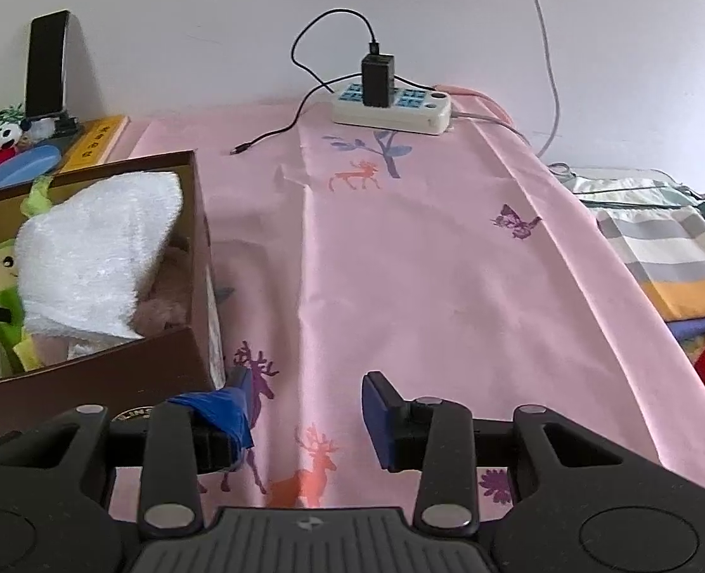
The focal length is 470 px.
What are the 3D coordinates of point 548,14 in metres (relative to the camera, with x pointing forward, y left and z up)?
(0.626, -0.328, 0.431)

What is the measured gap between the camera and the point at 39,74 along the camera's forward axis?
0.508 metres

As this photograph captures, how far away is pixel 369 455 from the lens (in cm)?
27.1

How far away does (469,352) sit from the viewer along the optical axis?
0.329 meters

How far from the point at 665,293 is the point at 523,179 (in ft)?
0.794

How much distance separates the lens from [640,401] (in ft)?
0.939

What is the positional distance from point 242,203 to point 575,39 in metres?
0.627

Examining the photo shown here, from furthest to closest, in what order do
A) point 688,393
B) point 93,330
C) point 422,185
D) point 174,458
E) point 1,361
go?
point 422,185
point 688,393
point 1,361
point 93,330
point 174,458

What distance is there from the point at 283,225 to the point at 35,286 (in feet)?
0.884

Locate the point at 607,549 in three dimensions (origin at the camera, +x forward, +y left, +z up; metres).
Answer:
(0.048, -0.034, -0.035)

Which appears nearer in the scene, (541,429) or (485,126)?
(541,429)

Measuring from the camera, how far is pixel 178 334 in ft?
0.641

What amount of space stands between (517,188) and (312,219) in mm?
229

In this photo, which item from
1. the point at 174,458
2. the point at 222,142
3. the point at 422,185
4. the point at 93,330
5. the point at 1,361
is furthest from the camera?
the point at 222,142

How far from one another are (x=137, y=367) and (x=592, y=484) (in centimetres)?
18.9

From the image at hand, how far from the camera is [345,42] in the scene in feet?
2.046

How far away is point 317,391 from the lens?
0.304 meters

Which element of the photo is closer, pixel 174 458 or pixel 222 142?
pixel 174 458

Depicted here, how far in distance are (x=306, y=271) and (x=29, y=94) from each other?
0.507m

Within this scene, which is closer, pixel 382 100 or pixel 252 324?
pixel 252 324

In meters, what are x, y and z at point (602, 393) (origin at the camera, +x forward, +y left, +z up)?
(0.294, -0.177, -0.077)

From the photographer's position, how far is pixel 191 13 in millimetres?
553

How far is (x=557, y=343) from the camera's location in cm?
33.0
